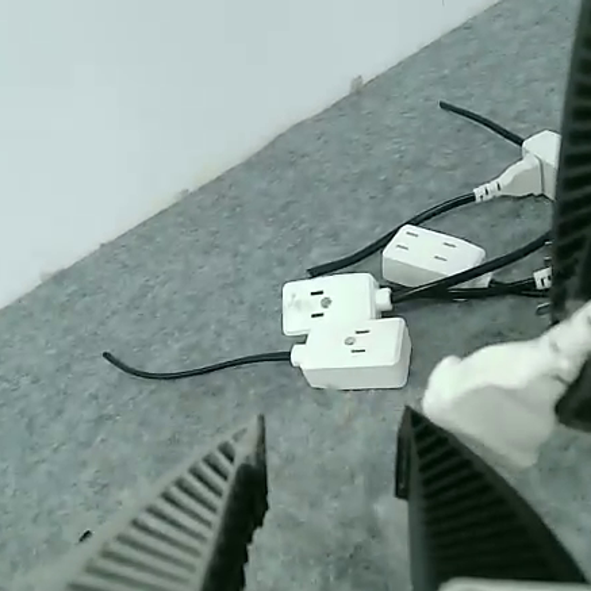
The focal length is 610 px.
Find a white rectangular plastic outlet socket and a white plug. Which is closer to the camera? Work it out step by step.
White rectangular plastic outlet socket: pixel (421, 256), depth ≈ 31.3 cm
White plug: pixel (346, 355), depth ≈ 28.2 cm
Comparison: 28.2 < 31.3
Closer to the camera: white plug
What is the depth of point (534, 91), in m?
0.442
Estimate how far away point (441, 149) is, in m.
0.422
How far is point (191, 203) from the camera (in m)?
0.466
